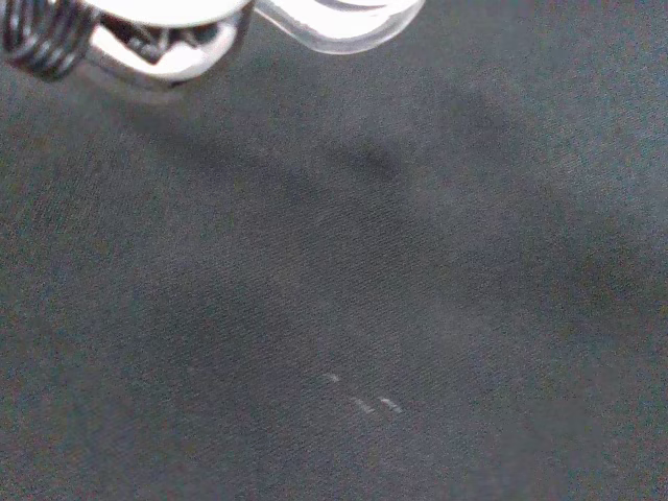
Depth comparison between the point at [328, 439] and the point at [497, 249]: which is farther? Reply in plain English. Of the point at [328, 439] and the point at [497, 249], the more remote from the camera is the point at [497, 249].
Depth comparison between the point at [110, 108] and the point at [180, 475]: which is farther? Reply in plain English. Of the point at [110, 108] and the point at [180, 475], the more remote from the camera is the point at [110, 108].
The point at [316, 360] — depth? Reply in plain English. Relative to the camera, the point at [316, 360] sits at a depth of 14.6 centimeters.
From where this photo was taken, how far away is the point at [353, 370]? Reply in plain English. From the look of it, the point at [353, 370] is 14.7 centimeters from the camera.
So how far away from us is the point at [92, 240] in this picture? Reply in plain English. The depth at the point at [92, 240] is 14.5 centimeters.
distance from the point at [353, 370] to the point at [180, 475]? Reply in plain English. The actual distance between the point at [353, 370] and the point at [180, 475] is close to 4.3 centimeters.
